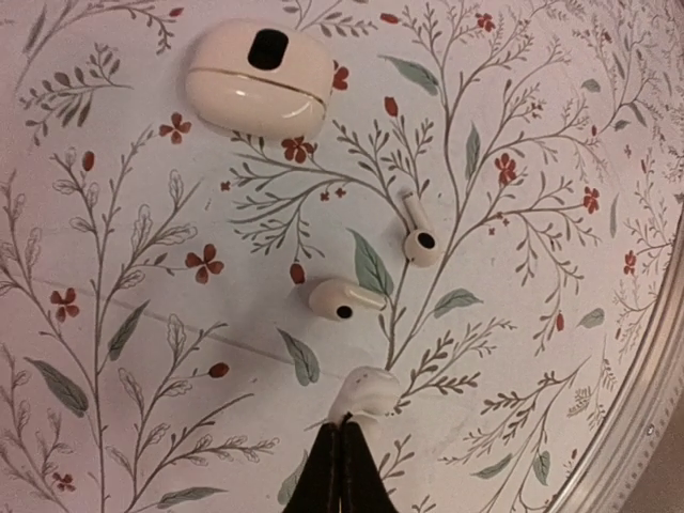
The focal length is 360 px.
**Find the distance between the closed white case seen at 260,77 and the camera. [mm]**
about 113 millimetres

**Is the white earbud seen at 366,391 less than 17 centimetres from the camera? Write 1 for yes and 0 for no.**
1

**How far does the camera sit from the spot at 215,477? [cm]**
about 13.1 centimetres

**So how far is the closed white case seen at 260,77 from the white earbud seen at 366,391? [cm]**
about 10.6 centimetres

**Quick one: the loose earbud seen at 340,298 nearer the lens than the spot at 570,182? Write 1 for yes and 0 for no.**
1

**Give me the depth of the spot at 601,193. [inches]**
about 7.4 inches

